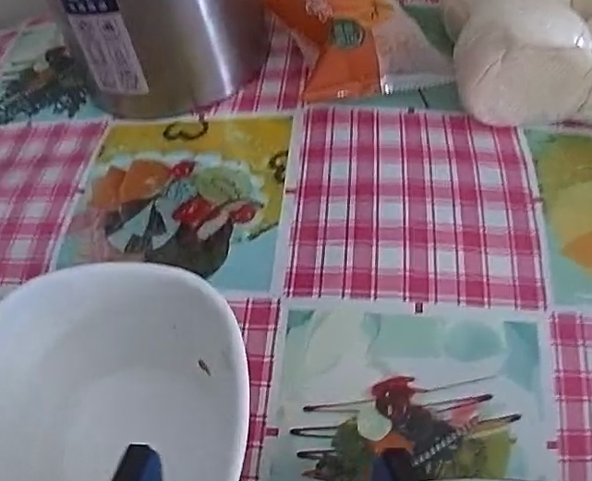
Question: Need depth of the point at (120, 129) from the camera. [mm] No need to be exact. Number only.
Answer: 336

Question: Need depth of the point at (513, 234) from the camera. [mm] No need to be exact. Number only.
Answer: 265

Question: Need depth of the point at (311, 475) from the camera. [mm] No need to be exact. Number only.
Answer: 209

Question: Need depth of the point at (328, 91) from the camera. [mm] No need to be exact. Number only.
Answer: 307

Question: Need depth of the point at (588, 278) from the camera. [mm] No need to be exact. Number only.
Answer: 248

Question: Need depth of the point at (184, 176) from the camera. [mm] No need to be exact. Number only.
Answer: 305

